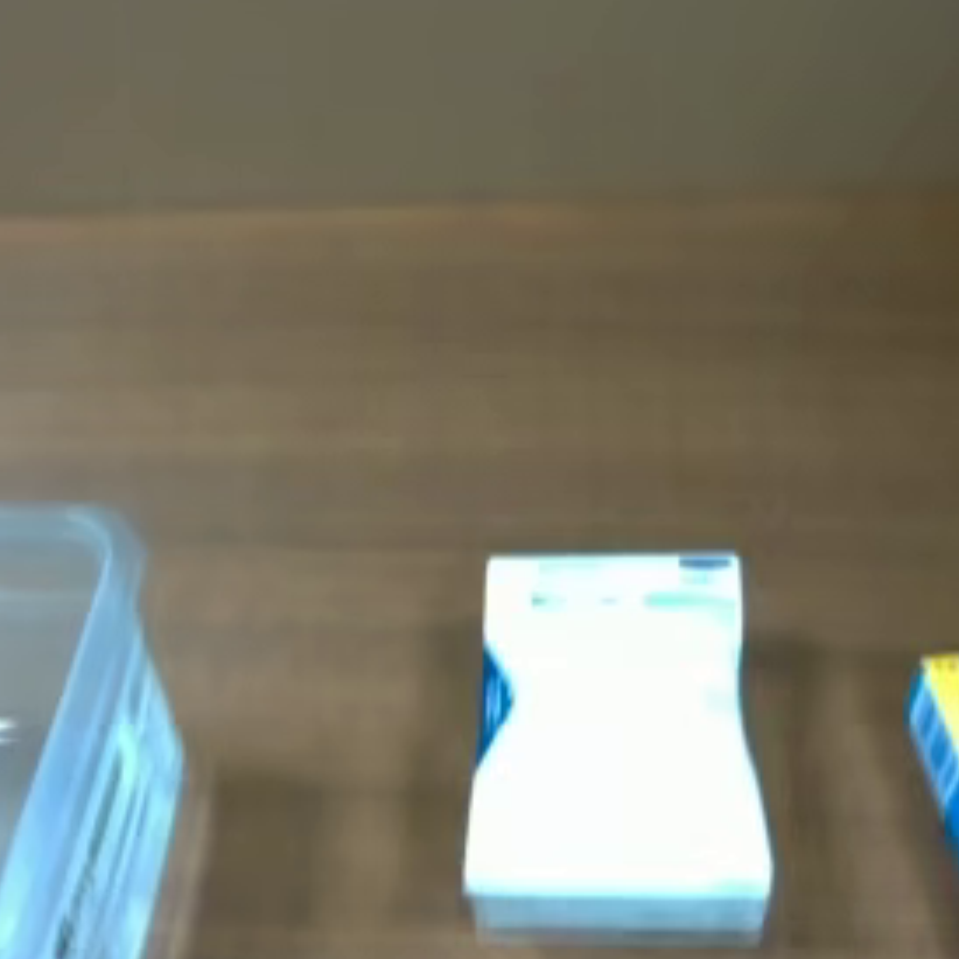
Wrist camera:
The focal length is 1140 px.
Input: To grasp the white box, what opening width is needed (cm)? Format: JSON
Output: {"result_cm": 7.4}
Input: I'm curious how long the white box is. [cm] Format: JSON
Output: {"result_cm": 11.1}
